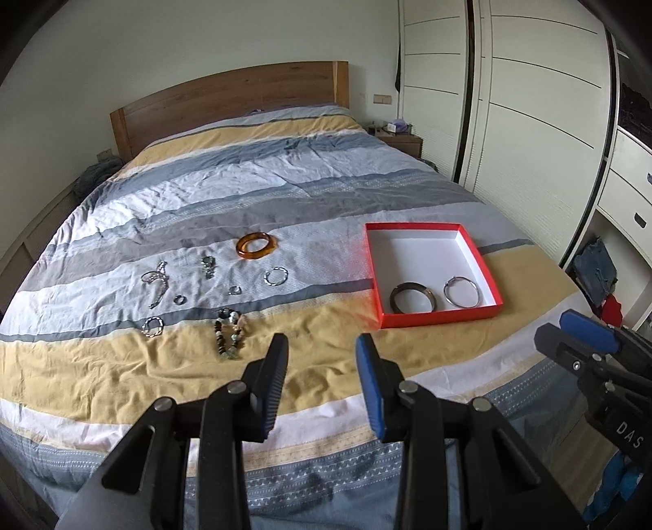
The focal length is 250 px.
Determine whether point <440, 193> is positioned farther from the camera than point <231, 340>.
=> yep
How far does point <283, 170> sit from point <384, 418>? Measure in cm. A rough figure will do.
=> 86
Tell me which of point <283, 170> and point <330, 353> sits nearer to the lens.
=> point <330, 353>
dist point <440, 193> to point <330, 353>? Measure in cm. A rough figure will do.
=> 58
please estimate depth for point <384, 418>
Measure in cm. A rough figure will do.
=> 7
Please tell me whether point <241, 200> or point <369, 346> is farther from the camera.
=> point <241, 200>
Between point <231, 340> and point <369, 346>, what's the distance? Measure in cm. A rough figure will do.
=> 28
